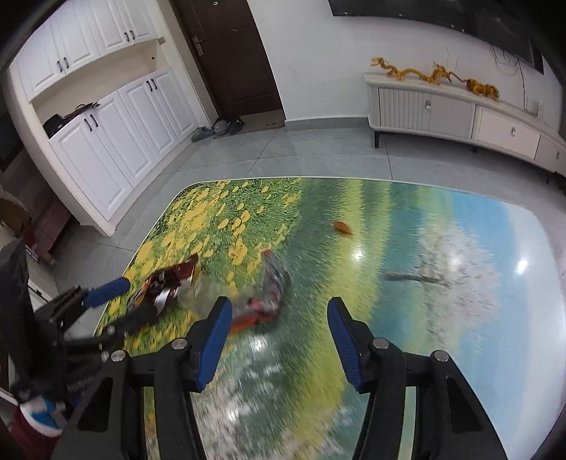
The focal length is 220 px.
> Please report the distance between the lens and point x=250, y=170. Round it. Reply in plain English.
Approximately 124 cm.
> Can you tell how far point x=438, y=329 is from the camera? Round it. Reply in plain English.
About 12 cm from the camera.
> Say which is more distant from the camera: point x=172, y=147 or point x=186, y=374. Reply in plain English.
Point x=172, y=147 is deeper.
